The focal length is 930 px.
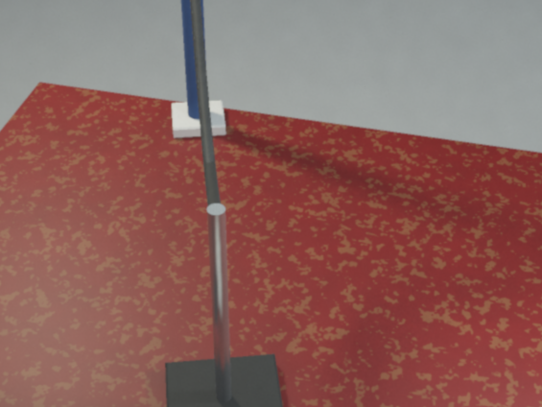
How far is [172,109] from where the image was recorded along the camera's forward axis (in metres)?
1.159

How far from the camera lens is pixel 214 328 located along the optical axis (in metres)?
0.751

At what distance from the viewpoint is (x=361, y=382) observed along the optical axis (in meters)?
0.844

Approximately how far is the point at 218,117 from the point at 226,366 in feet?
1.439

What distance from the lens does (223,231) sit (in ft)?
2.246

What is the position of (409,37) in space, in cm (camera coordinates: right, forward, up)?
(38.6, 260.7, 46.2)

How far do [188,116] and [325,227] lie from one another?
9.75 inches

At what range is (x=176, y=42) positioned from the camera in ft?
8.453

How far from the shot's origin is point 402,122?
7.501 ft

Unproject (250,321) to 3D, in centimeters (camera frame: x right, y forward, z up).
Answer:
(-2.0, 90.2, -11.4)

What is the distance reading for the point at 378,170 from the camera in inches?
42.86

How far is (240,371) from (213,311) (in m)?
0.117

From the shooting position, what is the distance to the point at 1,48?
2.546 metres

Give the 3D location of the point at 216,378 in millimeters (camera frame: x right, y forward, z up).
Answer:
(-47, 791, -149)

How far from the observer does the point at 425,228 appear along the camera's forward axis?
1009 mm

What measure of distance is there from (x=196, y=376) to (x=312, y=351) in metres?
0.115
